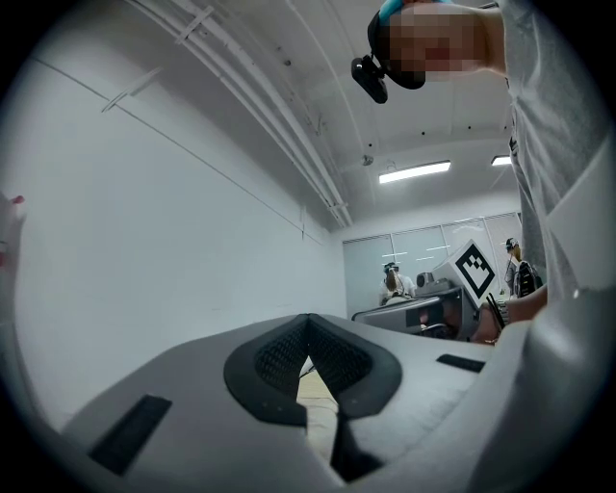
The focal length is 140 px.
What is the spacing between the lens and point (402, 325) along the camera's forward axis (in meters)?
0.134

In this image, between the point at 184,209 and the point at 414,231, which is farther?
the point at 414,231

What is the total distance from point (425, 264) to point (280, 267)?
2.642 meters

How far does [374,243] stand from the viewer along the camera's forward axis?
2.867m

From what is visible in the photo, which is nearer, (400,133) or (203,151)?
(203,151)

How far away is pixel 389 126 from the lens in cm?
185.0

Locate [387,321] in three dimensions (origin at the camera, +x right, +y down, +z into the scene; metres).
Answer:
(0.091, 0.086, 0.142)

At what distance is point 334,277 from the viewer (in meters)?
3.022

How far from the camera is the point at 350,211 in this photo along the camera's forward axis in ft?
10.796

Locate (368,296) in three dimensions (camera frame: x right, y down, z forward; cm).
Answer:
(120.7, 100.1, 265.7)

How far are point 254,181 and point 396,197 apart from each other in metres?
2.913

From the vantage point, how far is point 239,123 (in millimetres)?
1276

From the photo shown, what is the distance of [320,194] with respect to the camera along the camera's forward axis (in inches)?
85.69

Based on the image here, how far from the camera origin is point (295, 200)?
216.4 centimetres

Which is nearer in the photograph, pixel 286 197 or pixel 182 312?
pixel 182 312

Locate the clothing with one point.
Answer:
[317,393]

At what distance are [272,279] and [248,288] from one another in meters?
0.322

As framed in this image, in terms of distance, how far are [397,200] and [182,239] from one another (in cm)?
357.2
